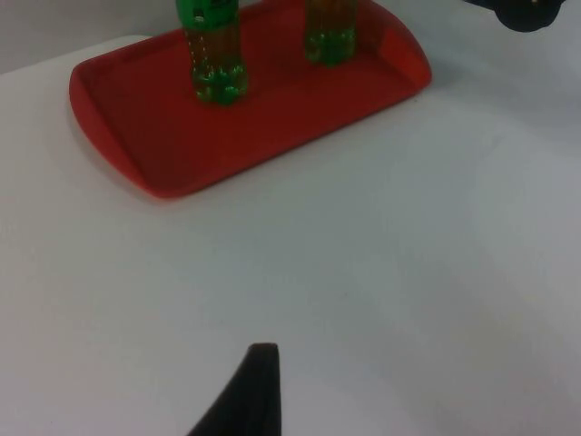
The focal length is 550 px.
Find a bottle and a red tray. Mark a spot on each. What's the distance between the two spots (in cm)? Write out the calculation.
Bottle: pixel (211, 23), depth ~ 53.5 cm
Red tray: pixel (176, 144), depth ~ 57.2 cm
Gap across the image ~ 11.8 cm
Depth gap = 57.2 - 53.5 = 3.7 cm
Total distance = sqrt(gap across the image**2 + depth gap**2) = sqrt(11.8**2 + 3.7**2) = 12.4 cm
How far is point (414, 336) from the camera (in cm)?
43.2
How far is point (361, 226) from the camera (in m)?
0.505
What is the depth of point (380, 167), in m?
0.554
